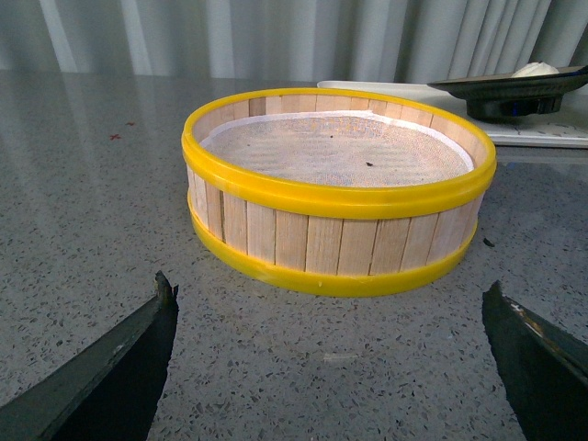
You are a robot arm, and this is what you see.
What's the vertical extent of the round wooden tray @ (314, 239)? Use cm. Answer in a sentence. The round wooden tray @ (314, 239) rises 6.4 cm from the table.
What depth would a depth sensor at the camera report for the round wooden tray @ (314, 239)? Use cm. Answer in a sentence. The z-distance from the camera to the round wooden tray @ (314, 239) is 19.1 cm.
